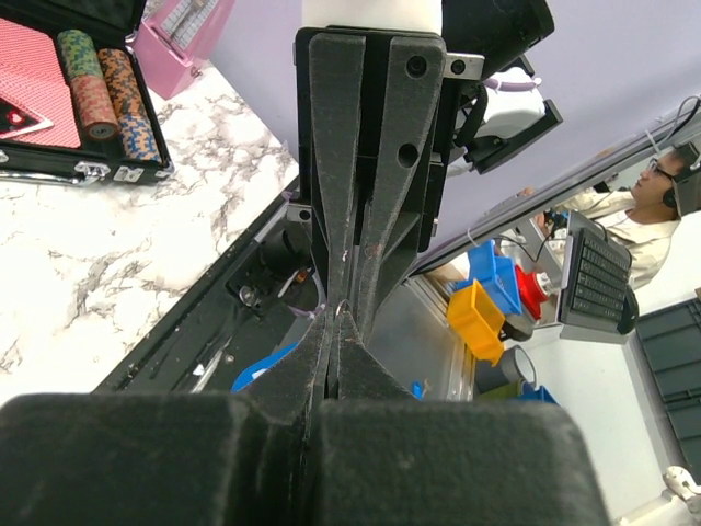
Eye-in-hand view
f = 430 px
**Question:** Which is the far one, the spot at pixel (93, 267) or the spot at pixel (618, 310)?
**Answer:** The spot at pixel (618, 310).

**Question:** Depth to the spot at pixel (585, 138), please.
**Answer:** 720 mm.

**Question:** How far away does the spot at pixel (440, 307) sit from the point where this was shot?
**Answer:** 1040 mm.

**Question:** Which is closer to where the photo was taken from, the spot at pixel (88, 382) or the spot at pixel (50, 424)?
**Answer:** The spot at pixel (50, 424).

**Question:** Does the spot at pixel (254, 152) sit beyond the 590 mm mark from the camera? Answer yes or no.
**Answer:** Yes.

